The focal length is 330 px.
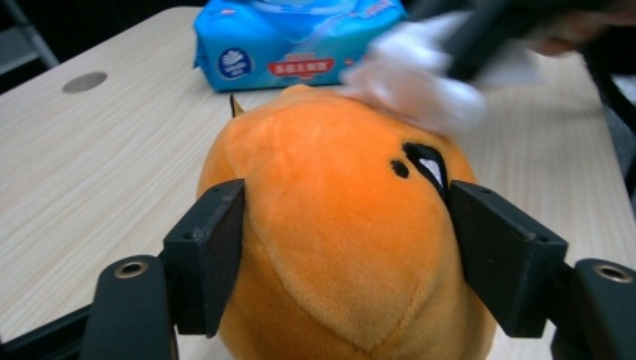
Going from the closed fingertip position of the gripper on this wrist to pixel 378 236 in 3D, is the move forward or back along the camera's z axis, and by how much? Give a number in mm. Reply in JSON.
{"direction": "back", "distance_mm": 38}

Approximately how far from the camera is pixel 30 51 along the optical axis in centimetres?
157.2

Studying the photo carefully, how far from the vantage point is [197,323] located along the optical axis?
0.224ft

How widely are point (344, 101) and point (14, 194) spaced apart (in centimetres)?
29.0

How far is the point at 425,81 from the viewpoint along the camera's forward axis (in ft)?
0.314

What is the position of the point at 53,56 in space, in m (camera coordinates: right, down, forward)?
(-1.310, -0.614, 1.599)

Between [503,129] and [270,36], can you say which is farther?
[270,36]

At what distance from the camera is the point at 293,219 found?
0.260ft

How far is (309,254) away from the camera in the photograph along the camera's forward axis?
0.249 feet

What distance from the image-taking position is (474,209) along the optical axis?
0.271ft

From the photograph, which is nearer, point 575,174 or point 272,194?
point 272,194

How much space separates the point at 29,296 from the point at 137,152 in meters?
0.127

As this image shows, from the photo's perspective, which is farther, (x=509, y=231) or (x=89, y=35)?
(x=89, y=35)

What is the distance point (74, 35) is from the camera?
5.372 ft

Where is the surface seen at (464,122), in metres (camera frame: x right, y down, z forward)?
(0.044, -0.017, 0.097)

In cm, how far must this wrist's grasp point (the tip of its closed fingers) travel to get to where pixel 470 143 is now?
17.1

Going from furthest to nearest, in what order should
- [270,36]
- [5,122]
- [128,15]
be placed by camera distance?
[128,15], [5,122], [270,36]

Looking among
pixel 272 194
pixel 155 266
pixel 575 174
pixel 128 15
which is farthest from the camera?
pixel 128 15

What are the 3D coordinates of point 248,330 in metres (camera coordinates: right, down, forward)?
(-0.018, 0.038, 0.082)

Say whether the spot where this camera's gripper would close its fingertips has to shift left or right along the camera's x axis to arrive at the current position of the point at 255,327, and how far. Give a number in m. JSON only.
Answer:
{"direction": "left", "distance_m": 0.025}

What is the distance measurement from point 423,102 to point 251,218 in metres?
0.063

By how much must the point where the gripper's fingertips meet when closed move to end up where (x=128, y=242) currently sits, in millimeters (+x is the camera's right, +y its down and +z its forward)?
(-132, 33, 96)

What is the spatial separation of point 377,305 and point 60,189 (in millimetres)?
280

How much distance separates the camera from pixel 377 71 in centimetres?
10.9

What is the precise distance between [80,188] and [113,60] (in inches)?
9.75

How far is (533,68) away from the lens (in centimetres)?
13.3

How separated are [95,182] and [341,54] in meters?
0.231
